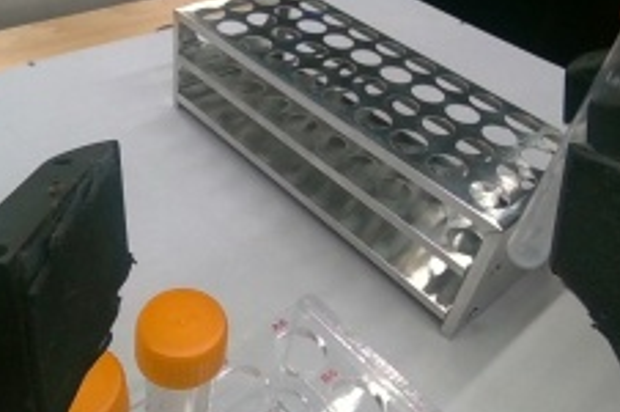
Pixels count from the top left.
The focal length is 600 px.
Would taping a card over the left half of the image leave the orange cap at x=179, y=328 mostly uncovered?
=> no
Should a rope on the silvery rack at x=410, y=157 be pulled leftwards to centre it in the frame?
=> yes
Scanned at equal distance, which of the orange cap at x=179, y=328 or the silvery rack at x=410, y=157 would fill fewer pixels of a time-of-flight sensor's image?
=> the orange cap
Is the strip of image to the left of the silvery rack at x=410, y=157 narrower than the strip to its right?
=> no
